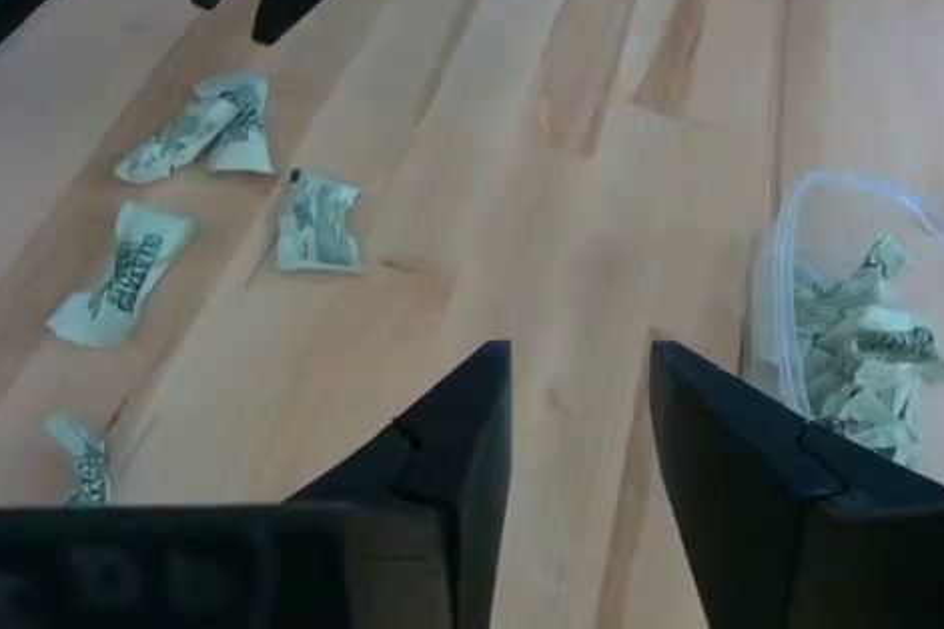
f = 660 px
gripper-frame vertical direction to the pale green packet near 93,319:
down
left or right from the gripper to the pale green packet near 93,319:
left
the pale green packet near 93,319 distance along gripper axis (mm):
118
